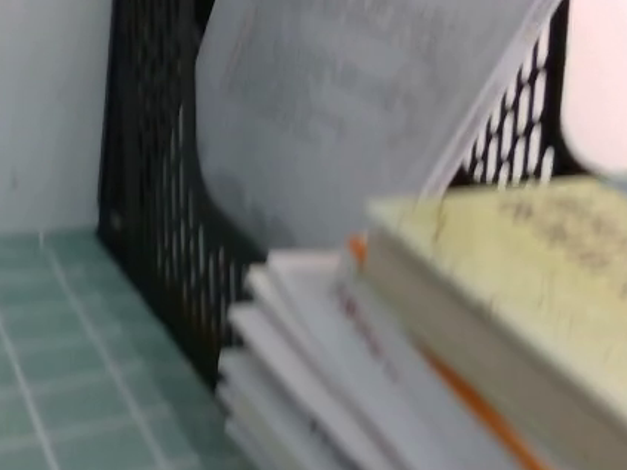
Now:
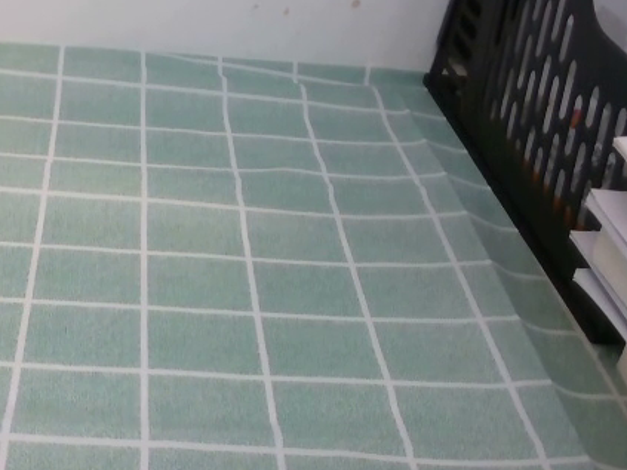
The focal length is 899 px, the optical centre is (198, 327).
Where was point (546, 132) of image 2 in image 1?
[194, 285]
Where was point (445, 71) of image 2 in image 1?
[109, 225]
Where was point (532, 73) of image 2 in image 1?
[173, 233]
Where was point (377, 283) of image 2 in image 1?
[69, 449]
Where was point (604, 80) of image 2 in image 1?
[225, 241]
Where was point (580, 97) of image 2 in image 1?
[211, 255]
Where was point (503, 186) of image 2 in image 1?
[172, 330]
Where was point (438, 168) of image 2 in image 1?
[113, 320]
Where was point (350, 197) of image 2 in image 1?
[36, 366]
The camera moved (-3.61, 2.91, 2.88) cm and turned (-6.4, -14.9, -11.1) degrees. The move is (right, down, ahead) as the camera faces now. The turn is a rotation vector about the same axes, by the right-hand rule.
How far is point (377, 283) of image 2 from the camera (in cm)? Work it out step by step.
Match in image 1: (69, 449)
Lens distortion: small
Without the rotation = (69, 449) rotated by (6.4, 14.9, 11.1) degrees = (292, 343)
Disparity in x = 292 - 377 = -85 px
Pixels from centre = 292 - 198 = 94 px
Depth = (focal length * move right - pixels from centre * move ahead) / disparity = (899 * (-3.61) - 94 * 2.88) / (-85) = (-3245.39 - 270.72) / (-85) = -3516.11 / (-85) = 41.4 cm
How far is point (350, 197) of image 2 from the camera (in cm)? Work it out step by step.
Match in image 1: (36, 366)
Lens distortion: small
Without the rotation = (36, 366) rotated by (6.4, 14.9, 11.1) degrees = (276, 257)
Disparity in x = 276 - 350 = -74 px
Pixels from centre = 276 - 198 = 78 px
Depth = (focal length * move right - pixels from centre * move ahead) / disparity = (899 * (-3.61) - 78 * 2.88) / (-74) = (-3245.39 - 224.64) / (-74) = -3470.03 / (-74) = 46.9 cm
